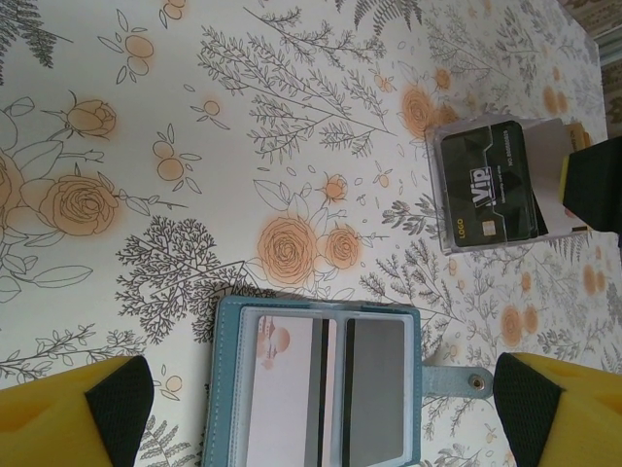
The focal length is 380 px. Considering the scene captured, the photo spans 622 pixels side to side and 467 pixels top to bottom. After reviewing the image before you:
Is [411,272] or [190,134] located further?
[411,272]

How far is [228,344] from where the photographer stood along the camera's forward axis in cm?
18.1

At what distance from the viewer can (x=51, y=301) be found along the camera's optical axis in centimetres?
15.1

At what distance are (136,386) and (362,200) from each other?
0.652 ft

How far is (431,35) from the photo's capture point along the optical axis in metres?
0.335

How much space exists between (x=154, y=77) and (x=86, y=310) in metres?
0.114

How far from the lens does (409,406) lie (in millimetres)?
252

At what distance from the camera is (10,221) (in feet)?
0.480

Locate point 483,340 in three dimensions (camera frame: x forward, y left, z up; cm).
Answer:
(33.2, -14.9, -9.3)

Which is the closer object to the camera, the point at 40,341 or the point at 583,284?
the point at 40,341

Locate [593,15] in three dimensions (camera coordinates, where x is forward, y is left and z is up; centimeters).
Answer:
(59.1, -43.9, 34.4)

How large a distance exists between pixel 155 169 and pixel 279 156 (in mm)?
73

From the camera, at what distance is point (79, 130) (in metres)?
0.164

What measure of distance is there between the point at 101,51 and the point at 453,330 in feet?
0.980

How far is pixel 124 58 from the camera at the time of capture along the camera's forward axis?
0.586ft

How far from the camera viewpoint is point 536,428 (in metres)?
0.076

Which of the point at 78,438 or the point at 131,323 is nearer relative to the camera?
the point at 78,438

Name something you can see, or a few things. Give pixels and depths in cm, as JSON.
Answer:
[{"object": "box", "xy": [466, 241], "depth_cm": 30.3}, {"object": "worktop", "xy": [146, 292], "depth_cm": 17.3}, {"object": "card holder", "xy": [321, 389], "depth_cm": 21.0}]
